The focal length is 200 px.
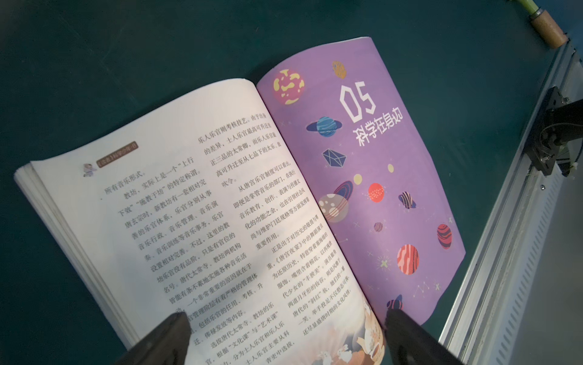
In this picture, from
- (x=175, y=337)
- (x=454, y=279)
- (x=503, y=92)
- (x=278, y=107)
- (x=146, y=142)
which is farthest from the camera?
(x=503, y=92)

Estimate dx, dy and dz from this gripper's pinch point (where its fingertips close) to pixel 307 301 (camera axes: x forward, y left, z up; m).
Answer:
(0.066, -0.015, -0.033)

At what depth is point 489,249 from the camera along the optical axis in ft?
0.95

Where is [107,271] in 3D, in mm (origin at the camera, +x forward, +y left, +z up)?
(133, 119, -51)

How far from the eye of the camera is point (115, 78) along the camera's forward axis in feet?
0.50

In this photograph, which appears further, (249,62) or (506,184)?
(506,184)

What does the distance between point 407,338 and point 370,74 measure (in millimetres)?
199

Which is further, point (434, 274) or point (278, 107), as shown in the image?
point (434, 274)

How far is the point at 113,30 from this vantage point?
0.15m

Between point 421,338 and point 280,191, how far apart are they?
11.5 centimetres

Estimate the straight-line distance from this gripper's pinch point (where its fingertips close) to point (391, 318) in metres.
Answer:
0.04

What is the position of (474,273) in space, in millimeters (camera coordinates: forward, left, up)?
(275, -251, -107)

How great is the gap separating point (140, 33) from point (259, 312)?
0.730 ft

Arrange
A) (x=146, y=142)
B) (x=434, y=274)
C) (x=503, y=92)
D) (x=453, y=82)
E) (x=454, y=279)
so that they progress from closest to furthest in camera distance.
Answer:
(x=146, y=142) → (x=434, y=274) → (x=454, y=279) → (x=453, y=82) → (x=503, y=92)

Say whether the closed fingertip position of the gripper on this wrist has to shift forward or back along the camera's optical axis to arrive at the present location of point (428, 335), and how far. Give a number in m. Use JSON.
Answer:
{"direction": "back", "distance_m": 0.024}

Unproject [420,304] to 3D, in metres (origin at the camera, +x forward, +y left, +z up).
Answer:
(0.191, -0.124, -0.102)

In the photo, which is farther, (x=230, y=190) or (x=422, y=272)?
(x=422, y=272)

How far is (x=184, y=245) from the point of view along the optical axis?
141 mm

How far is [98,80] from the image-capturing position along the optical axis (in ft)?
0.49

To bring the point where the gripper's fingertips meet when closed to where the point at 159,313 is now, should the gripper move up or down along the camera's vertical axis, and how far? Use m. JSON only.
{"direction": "down", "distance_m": 0.030}

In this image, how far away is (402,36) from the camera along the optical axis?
0.27 metres

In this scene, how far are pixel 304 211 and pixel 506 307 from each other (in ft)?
1.15

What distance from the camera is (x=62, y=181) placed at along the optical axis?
0.431ft

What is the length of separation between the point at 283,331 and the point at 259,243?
0.214 feet

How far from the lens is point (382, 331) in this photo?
0.630 feet

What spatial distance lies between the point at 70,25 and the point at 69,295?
176 millimetres

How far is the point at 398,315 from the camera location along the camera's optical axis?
8.2 centimetres
